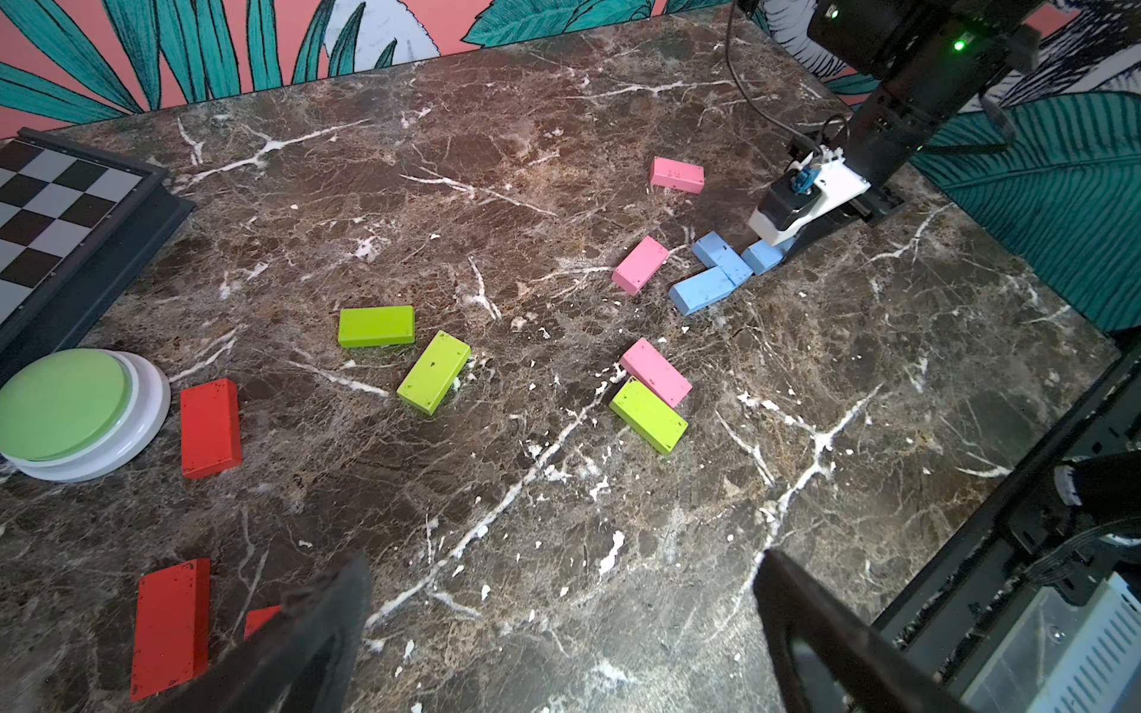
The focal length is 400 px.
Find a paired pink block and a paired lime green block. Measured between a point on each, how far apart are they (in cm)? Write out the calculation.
Paired pink block: pixel (643, 360), depth ≈ 35.5 cm
Paired lime green block: pixel (636, 404), depth ≈ 33.4 cm
Gap in the image plane ≈ 3.6 cm
Depth gap = 35.5 - 33.4 = 2.1 cm
Straight-line distance = √(gap in the image plane² + depth gap²) = √(3.6² + 2.1²) = 4.2 cm
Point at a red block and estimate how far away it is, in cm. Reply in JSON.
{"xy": [172, 622], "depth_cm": 23.5}
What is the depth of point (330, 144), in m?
0.430
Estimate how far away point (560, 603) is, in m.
0.280
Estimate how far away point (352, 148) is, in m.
0.432
